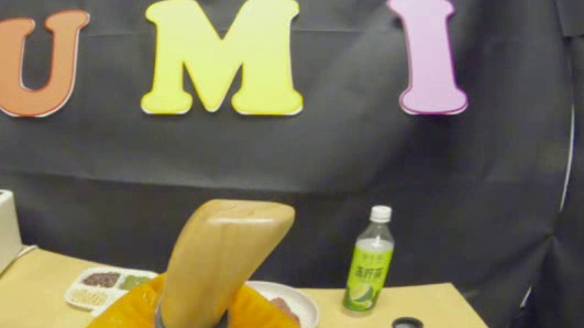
Check which of pixel <47, 282> and pixel <99, 241> is farther from the camera.

pixel <99, 241>

how far pixel <118, 15> from pixel <99, 241>
Give it in meters. Just the number.

0.633

At what distance from the camera does pixel <381, 151> appear? Give it in meters. Just the number.

0.795

Taking 0.6 meters as the threshold, is pixel <404, 207> beyond it from the camera?

Yes.

camera to pixel <118, 15> distance pls
Give it in meters. Just the number.

0.701

So how far is pixel <379, 86> from pixel <47, 282>? Give it in meters. Just the number.

0.837

